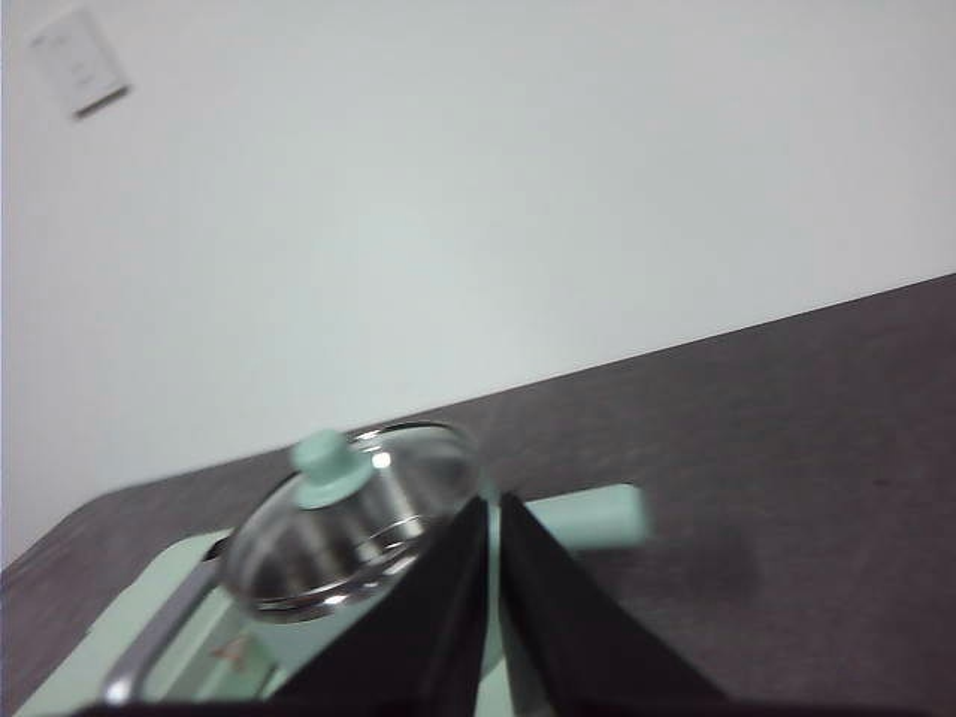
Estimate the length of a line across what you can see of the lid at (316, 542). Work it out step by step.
True size ≈ 15.4 cm
Edge pixels: (253, 611), (428, 423)
Size in pixels = √((428 - 253)² + (611 - 423)²) = 257 px
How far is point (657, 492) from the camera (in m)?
0.530
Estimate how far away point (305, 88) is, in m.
0.728
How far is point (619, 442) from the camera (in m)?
0.615
